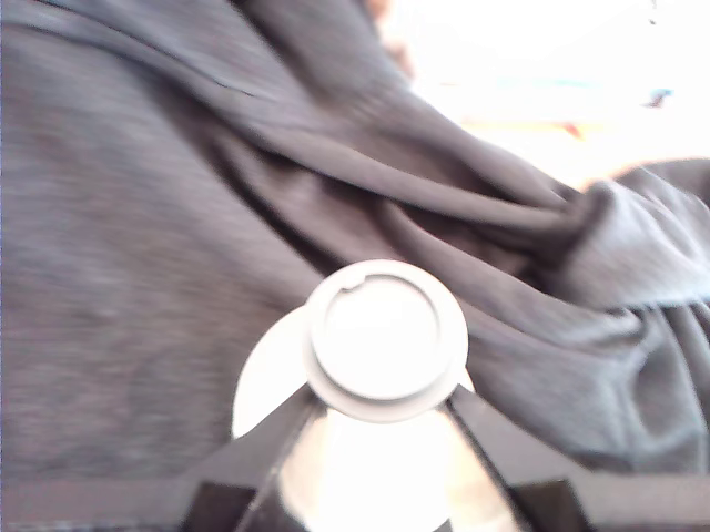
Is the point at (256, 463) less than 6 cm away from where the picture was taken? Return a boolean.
False
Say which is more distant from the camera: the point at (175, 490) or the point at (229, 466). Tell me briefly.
The point at (229, 466), I'd say.
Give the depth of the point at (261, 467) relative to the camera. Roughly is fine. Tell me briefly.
I'd estimate 8 cm.
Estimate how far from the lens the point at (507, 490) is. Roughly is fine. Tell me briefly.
8 cm.
